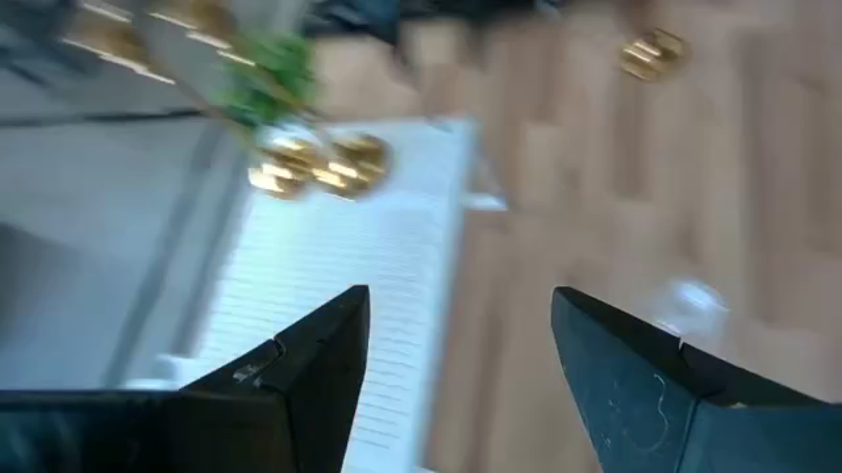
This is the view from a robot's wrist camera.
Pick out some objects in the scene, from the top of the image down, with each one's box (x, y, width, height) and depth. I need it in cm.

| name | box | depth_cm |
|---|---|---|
| gold metal knob | [620, 29, 68, 52] | 50.2 |
| green plant | [221, 35, 95, 95] | 55.3 |
| white lined paper | [196, 121, 278, 352] | 38.0 |
| gold metal knob | [313, 134, 76, 64] | 38.9 |
| gold metal knob | [249, 139, 72, 61] | 40.9 |
| clear plastic object | [654, 279, 75, 60] | 32.3 |

